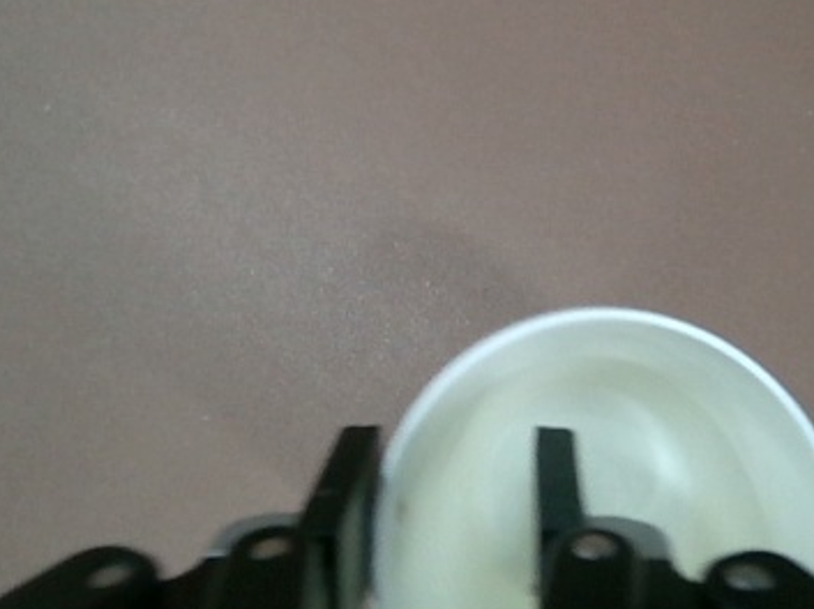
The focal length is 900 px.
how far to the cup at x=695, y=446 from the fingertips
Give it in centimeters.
About 5cm.

